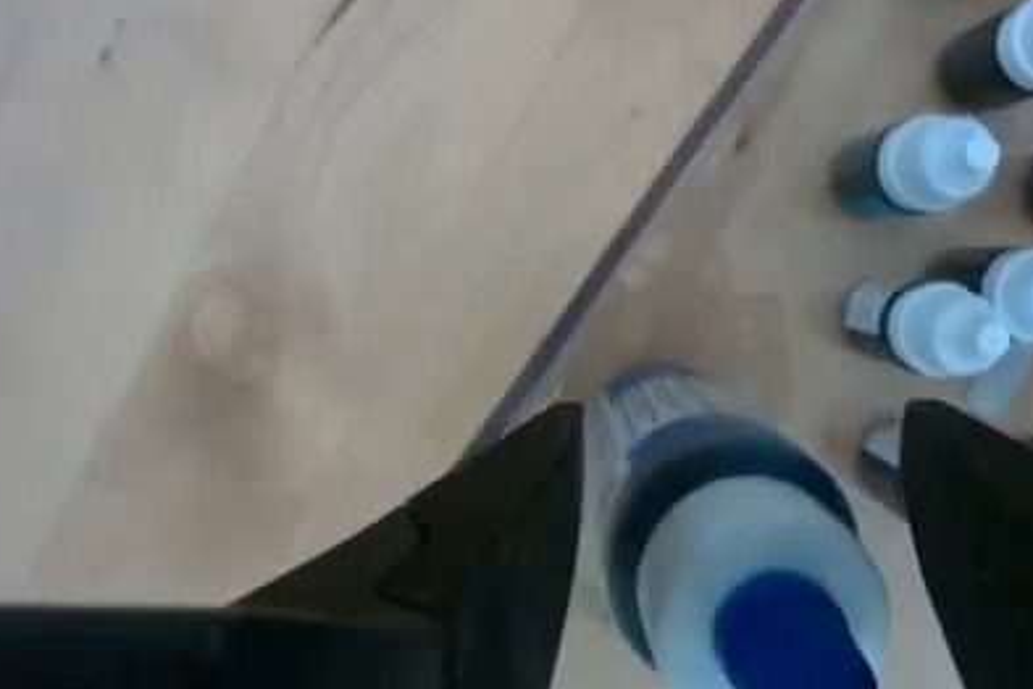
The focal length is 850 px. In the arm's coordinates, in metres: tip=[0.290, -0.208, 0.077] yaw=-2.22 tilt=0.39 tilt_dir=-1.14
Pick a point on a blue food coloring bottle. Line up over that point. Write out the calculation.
Blue food coloring bottle: at (726, 571)
Going straight down, the gripper lands at: (717, 438)
Offset right in the image ≈ -0.005 m
Offset up in the image ≈ -0.010 m
Image right, in the arm's axes = (cos(yaw), sin(yaw)) = (cos(-2.22), sin(-2.22)) = (-0.605, -0.797)
Image up, in the arm's axes = (-sin(yaw), cos(yaw)) = (0.797, -0.605)
Move = offset right · image right + offset up · image up = -0.005 · (-0.605, -0.797) + (-0.010) · (0.797, -0.605) = (-0.005, 0.010) m
Target = tip + move = (0.290, -0.208) + (-0.005, 0.010) = (0.285, -0.198) m
Distance to move = √((-0.005)² + 0.010²) = 0.011 m
Lined up before moving (within 0.02 m)? 0.011 < 0.02, so yes
